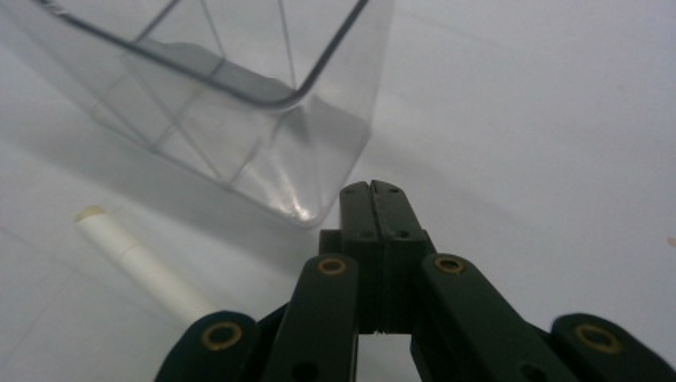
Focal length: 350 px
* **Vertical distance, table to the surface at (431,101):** 0.000 metres
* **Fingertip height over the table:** 0.033 metres
